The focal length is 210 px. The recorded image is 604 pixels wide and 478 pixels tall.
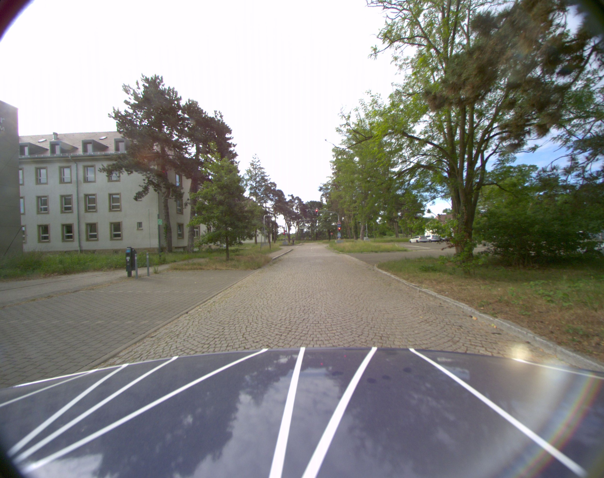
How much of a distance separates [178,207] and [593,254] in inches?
1381

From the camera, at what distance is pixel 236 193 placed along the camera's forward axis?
13.9 metres

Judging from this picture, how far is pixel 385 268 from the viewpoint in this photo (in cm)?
1009

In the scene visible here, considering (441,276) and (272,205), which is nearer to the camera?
(441,276)

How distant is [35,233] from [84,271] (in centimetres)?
2533

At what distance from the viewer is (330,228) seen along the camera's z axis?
221 feet

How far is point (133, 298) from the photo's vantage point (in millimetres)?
6857

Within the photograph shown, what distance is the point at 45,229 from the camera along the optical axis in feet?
86.0

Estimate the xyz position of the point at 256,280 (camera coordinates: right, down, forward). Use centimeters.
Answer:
(-206, 173, 938)

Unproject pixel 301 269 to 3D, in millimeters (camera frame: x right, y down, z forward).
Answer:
(-67, 1537, 11733)

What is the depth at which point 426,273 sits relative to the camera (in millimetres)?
7693

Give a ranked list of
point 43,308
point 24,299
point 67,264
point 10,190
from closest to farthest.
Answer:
1. point 43,308
2. point 24,299
3. point 67,264
4. point 10,190

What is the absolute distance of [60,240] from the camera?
1006 inches

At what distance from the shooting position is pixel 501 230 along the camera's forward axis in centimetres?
731

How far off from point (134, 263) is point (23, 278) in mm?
5296

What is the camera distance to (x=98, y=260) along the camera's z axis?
1265 centimetres

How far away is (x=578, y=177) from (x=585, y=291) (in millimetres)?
3859

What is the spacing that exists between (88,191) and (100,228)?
15.1 ft

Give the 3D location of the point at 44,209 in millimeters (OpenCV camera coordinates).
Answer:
(-32092, -3932, 26312)

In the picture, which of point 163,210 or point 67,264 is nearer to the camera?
point 67,264

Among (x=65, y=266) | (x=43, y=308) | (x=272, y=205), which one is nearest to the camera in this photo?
(x=43, y=308)

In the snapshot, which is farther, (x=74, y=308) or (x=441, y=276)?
(x=441, y=276)

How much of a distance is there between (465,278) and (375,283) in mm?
2871
